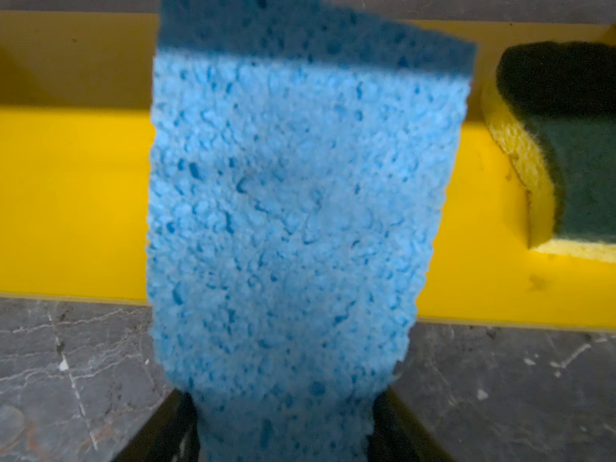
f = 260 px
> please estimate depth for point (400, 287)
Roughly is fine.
roughly 75 millimeters
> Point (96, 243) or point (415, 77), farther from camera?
point (96, 243)
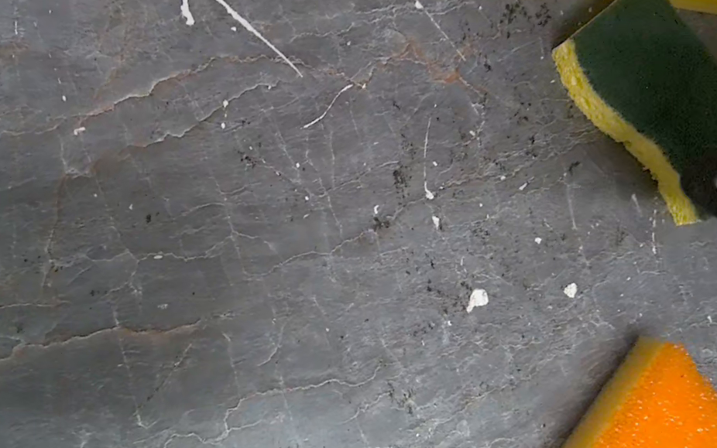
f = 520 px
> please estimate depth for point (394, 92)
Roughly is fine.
roughly 259 millimeters
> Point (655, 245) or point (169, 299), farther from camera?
point (655, 245)
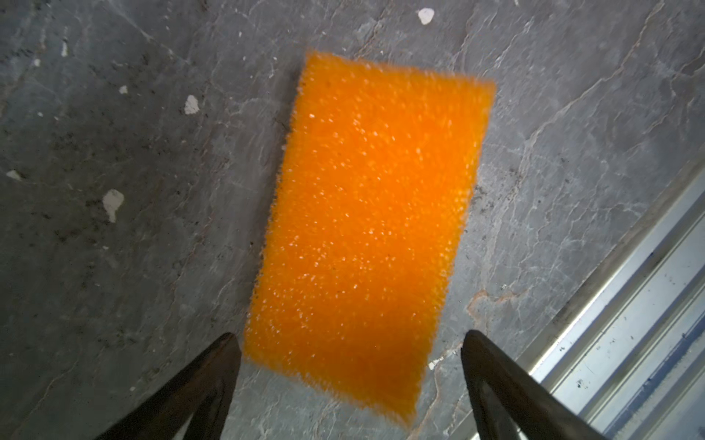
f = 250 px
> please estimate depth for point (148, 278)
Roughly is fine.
roughly 110 millimeters
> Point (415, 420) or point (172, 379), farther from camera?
point (415, 420)
